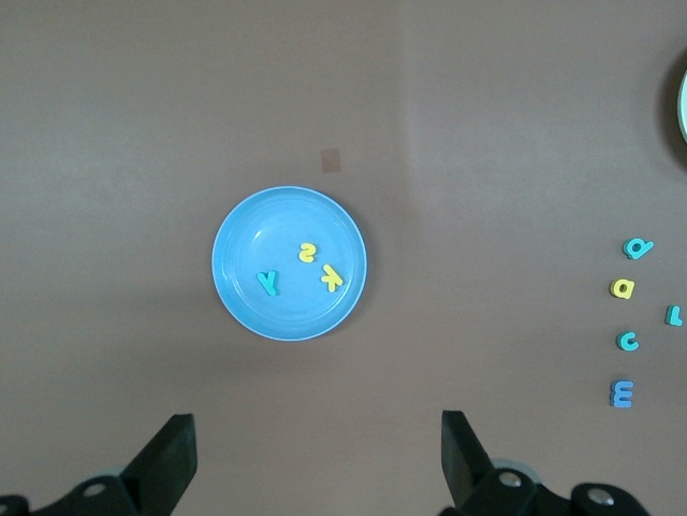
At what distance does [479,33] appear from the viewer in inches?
20.43

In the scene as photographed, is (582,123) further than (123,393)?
No

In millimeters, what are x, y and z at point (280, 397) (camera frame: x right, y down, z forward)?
(-91, 185, 573)

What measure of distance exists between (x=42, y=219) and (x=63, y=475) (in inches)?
14.37

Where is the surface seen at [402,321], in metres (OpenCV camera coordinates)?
(0.074, 0.079, 0.558)

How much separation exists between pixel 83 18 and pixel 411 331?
23.11 inches

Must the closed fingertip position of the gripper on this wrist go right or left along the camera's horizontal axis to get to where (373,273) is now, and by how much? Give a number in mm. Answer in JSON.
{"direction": "right", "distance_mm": 45}

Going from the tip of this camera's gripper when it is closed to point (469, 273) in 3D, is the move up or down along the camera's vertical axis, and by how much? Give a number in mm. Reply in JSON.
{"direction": "up", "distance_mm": 48}

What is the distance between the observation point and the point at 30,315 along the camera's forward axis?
1.869 ft

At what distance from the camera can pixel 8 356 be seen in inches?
22.68

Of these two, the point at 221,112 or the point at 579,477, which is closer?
the point at 221,112

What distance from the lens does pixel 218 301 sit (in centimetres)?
56.1

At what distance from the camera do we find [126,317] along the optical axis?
0.567 metres

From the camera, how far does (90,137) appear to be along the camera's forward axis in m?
0.543

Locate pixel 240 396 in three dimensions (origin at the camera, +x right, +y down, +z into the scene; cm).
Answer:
(-14.7, 18.4, 57.4)

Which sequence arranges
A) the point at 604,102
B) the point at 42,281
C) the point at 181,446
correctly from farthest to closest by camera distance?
the point at 42,281 → the point at 604,102 → the point at 181,446

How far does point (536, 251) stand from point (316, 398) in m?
0.355

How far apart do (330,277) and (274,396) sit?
0.184 meters

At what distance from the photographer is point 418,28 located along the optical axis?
52.0 centimetres

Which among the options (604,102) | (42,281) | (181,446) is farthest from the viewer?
(42,281)

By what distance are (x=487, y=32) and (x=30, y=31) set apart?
0.583m

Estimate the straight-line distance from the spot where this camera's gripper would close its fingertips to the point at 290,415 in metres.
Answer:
0.442

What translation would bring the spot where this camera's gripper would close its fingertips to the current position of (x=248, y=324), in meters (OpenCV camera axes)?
(-0.118, 0.018, 0.377)

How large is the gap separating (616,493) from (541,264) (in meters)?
0.494

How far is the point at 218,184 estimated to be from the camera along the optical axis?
546mm

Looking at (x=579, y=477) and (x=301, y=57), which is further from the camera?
(x=579, y=477)

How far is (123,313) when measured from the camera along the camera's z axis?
1.858ft
